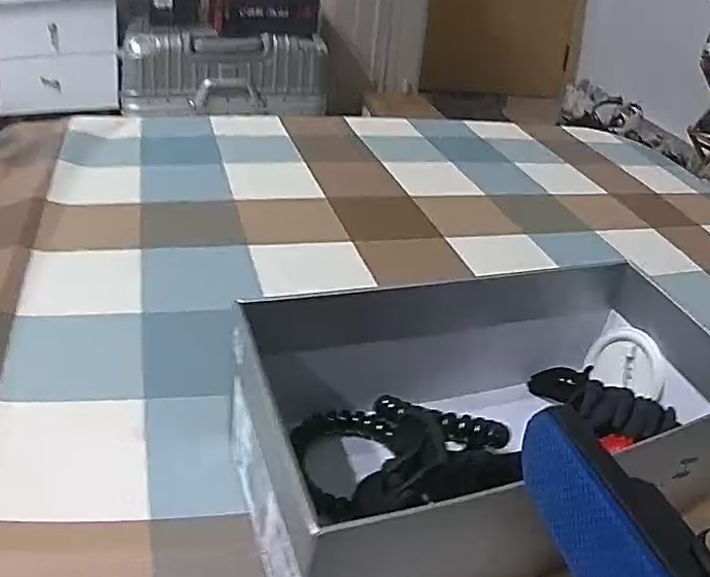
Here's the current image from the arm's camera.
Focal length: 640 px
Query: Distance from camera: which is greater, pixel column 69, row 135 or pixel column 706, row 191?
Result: pixel column 706, row 191
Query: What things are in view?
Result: I can see a checked cloth, an open grey box holding black coiled items and a round white item, a silver case, white drawers and a brown door.
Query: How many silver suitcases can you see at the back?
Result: There is one silver suitcase at the back.
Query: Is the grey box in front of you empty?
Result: No, it has things in it.
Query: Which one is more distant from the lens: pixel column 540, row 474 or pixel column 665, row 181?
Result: pixel column 665, row 181
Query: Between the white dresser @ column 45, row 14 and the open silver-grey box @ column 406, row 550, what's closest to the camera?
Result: open silver-grey box
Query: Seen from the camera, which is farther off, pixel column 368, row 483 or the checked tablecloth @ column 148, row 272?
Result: checked tablecloth @ column 148, row 272
